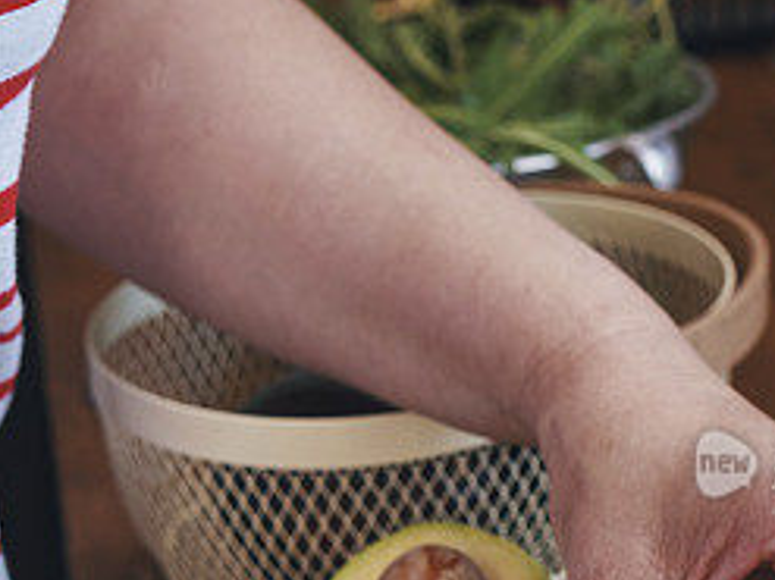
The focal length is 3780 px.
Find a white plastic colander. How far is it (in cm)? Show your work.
Position in the image: (365, 465)
Edges: (127, 509), (760, 290)
Size in pixels = √((760 - 127)² + (509 - 290)²) = 670 px
Physical size ≈ 23.0 cm
Depth = focal length × physical size / size in pixels = 3780 × 23.0 / 670 = 129.8 cm
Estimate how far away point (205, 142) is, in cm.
122.5
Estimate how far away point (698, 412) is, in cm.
115.6
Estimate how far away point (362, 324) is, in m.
1.228
